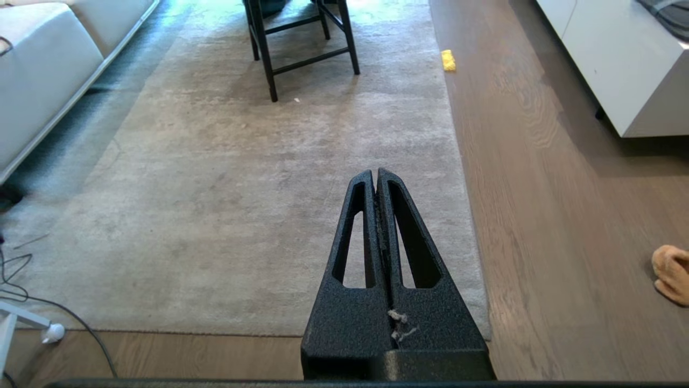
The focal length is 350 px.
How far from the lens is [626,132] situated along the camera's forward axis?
1072mm

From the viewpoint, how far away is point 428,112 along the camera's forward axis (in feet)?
4.593

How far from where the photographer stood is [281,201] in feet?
3.942

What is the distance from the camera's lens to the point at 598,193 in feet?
3.613

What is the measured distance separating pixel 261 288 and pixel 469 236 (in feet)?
2.091

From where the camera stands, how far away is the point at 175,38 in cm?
197.7

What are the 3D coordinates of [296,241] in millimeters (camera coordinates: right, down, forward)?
(-149, 129, 1099)

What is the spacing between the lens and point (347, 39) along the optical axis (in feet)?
4.956

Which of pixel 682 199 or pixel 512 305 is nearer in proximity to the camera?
pixel 512 305

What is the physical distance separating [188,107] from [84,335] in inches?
39.28

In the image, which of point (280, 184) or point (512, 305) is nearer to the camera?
point (512, 305)

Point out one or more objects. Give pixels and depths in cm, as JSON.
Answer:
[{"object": "cloth", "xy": [671, 266], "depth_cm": 88.0}]

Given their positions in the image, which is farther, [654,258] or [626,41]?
[626,41]

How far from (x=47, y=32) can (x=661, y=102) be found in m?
2.100

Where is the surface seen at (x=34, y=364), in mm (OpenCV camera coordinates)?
(-850, 448, 958)

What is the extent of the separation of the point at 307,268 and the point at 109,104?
1351 mm

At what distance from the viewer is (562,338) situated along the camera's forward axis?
861 mm

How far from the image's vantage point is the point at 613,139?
4.041 feet
